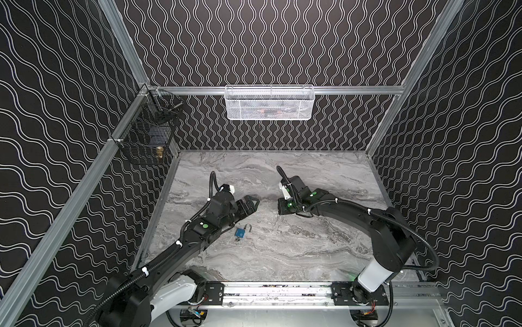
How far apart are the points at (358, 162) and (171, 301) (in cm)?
110.0
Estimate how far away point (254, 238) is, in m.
0.896
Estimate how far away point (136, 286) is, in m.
0.416
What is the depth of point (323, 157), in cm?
119.5
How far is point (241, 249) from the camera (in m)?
0.866
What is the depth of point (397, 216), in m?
0.482
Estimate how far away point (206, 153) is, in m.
1.207
